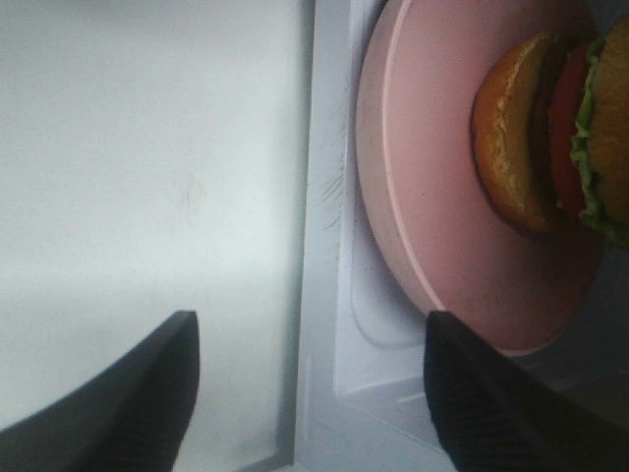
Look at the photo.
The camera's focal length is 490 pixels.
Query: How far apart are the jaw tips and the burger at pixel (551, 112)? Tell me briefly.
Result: 7.6 inches in a straight line.
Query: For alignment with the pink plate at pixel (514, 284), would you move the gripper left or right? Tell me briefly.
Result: Right for the pink plate at pixel (514, 284).
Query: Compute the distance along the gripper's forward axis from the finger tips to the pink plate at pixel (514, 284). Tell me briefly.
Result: 5.8 inches or so.
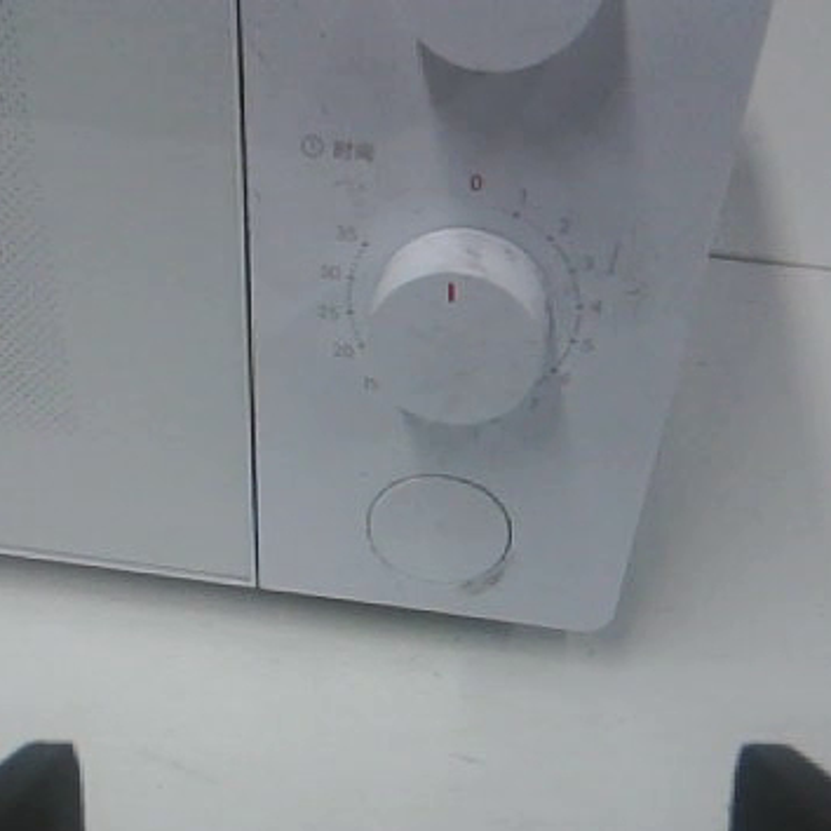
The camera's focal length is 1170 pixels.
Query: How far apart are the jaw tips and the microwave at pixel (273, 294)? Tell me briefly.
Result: 6.2 inches in a straight line.
